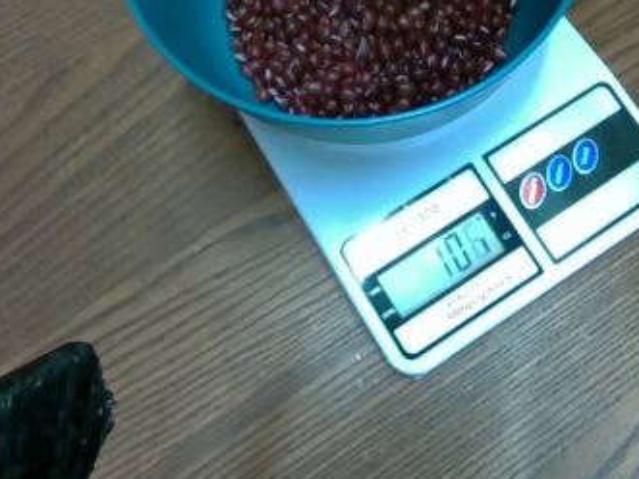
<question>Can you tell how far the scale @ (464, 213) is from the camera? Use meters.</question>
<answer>Close to 0.269 m.</answer>
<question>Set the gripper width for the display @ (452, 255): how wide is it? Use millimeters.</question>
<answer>It's about 21 mm across.</answer>
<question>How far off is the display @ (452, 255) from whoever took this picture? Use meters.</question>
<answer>Around 0.264 m.</answer>
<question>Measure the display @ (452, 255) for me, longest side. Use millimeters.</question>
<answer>Maybe 52 mm.</answer>
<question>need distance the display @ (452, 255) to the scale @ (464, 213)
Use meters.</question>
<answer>It comes to 0.019 m.</answer>
